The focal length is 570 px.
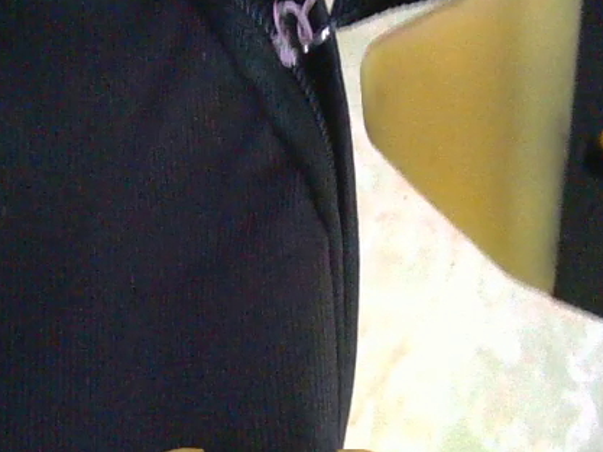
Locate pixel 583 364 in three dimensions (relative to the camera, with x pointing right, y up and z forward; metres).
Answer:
(0.157, -0.078, 0.321)

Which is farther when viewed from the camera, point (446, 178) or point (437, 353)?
point (437, 353)

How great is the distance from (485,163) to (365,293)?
17.2 cm

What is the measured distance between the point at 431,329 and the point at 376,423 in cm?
5.0

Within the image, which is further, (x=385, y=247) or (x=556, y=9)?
(x=385, y=247)

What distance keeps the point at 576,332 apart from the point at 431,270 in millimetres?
118

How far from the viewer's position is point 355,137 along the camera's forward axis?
0.24 m

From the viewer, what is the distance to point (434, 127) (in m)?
0.08

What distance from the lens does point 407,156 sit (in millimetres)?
84

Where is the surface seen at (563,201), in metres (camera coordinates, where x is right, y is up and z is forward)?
(0.028, 0.003, 0.063)

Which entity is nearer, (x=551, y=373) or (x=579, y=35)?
(x=579, y=35)

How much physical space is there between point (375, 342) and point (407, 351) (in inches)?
0.74

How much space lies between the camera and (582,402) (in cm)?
31.7

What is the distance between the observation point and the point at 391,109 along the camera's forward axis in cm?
8.4

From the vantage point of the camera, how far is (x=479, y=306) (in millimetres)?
276

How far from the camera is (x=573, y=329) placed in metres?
0.32

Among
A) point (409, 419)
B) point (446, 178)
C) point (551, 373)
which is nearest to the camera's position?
point (446, 178)

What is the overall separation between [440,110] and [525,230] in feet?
0.06

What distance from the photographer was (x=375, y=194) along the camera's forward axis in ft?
0.80

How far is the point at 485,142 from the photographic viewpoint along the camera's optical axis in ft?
0.22

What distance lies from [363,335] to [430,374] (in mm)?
43

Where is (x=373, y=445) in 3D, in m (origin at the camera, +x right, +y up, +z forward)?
(0.030, -0.091, 0.231)

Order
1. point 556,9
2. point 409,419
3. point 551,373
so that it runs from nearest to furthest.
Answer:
point 556,9, point 409,419, point 551,373
